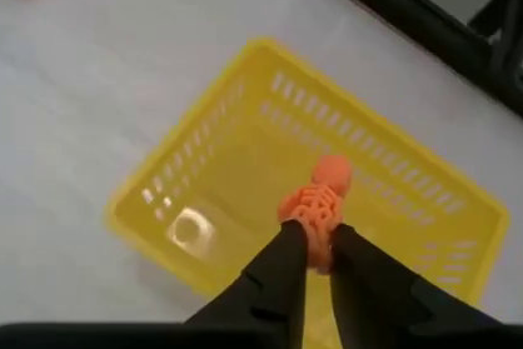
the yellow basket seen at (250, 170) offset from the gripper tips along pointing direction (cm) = 12
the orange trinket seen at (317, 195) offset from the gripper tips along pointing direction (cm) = 1
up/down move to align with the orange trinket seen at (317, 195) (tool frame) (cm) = up by 1
